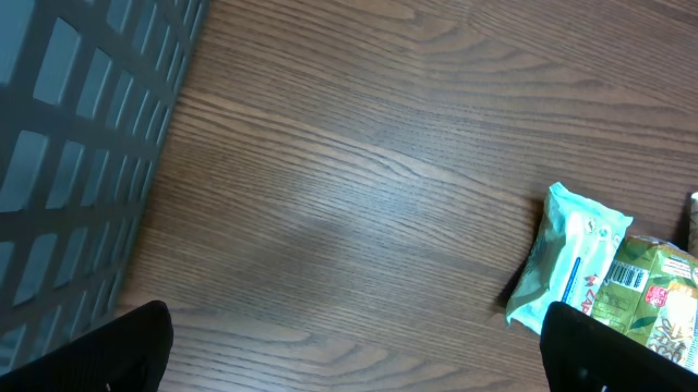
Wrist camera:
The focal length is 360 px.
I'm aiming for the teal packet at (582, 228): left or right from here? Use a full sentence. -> To reach the teal packet at (582, 228), the hand has to go right.
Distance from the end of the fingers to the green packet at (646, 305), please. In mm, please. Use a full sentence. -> Measured at the fingertips, my distance to the green packet at (646, 305) is 321 millimetres.
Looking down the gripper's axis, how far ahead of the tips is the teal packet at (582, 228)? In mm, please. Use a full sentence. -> Measured along the approach axis, the fingertips are short of the teal packet at (582, 228) by 175 millimetres.
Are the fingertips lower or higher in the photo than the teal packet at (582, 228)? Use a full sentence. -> The fingertips are lower in the photo.
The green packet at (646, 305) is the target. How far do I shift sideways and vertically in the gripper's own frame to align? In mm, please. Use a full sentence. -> To center the green packet at (646, 305) on the tool axis, the gripper moves 247 millimetres to the right and 137 millimetres down.
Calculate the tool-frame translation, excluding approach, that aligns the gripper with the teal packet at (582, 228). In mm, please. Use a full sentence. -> To line the gripper up with the teal packet at (582, 228) in its own frame, it should move 189 millimetres to the right and 76 millimetres down.
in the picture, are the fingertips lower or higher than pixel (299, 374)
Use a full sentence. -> In the picture, the fingertips appear higher than pixel (299, 374).
